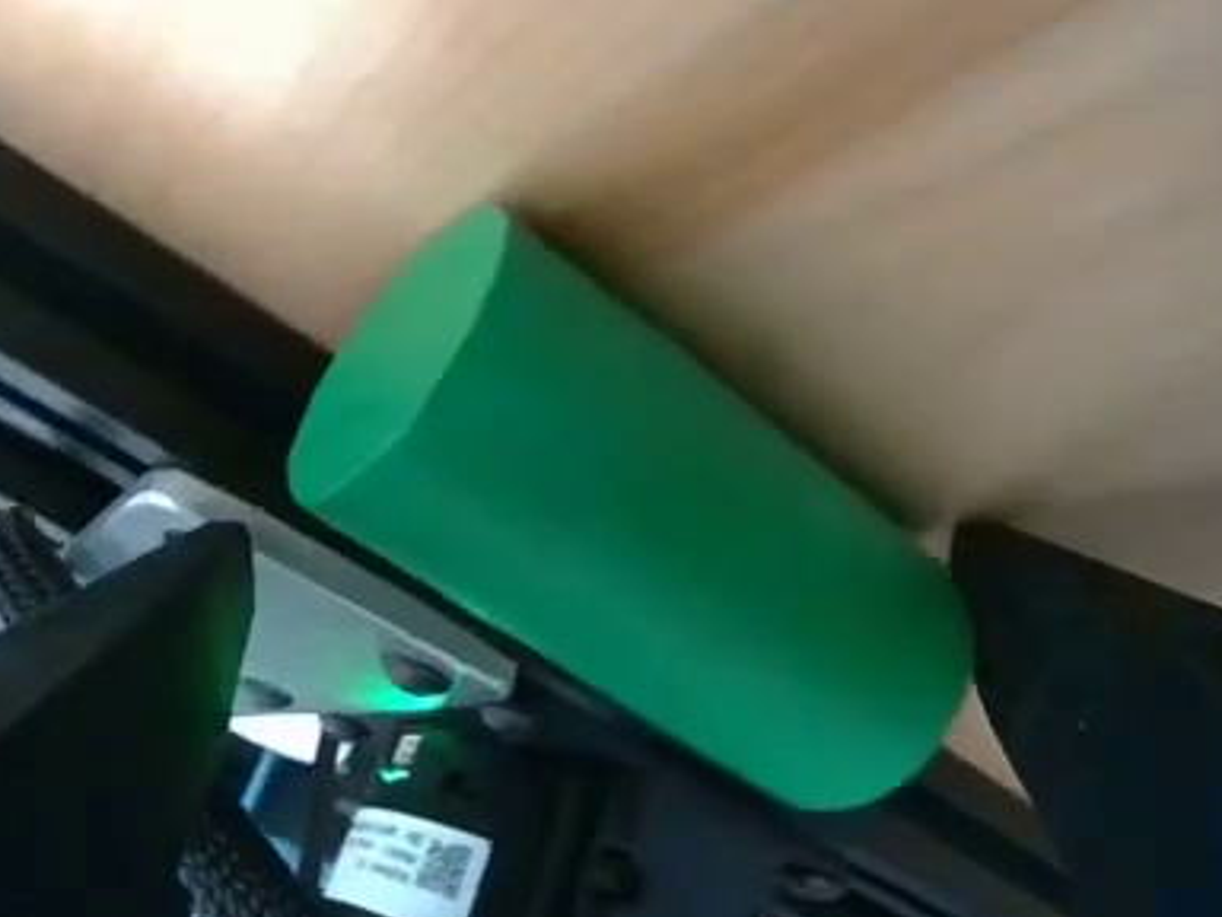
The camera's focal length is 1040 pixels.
> Estimate the green cylinder's real width, not how big it looks in the image.
(1) 0.081 metres
(2) 0.028 metres
(3) 0.047 metres
2
> How long is the green cylinder?
(1) 0.065 metres
(2) 0.140 metres
1
> How far is the green cylinder from me, looking through this camera?
(1) 0.340 metres
(2) 0.708 metres
(3) 0.163 metres
(4) 0.078 metres
4
